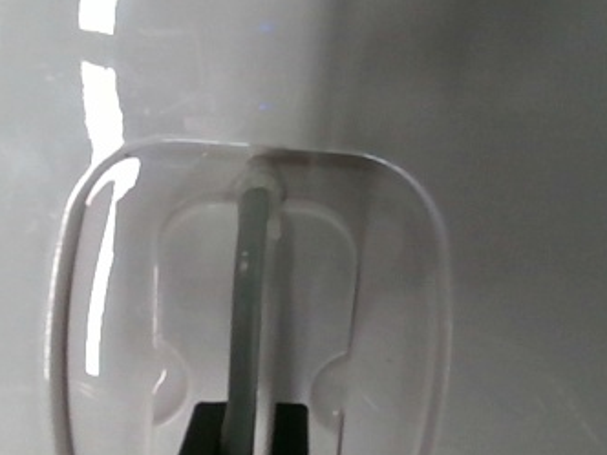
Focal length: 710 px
Input: What's the distance to the point at (494, 366) from the camera position? (Unit: inches) Round it.
Output: ~9 inches
Input: The point at (302, 315) — depth? (Unit: inches) Round it.
Output: ~9 inches
Input: Find the thin handle and give the pixel.
Output: (247, 302)
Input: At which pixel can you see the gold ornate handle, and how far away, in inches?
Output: no gold ornate handle visible
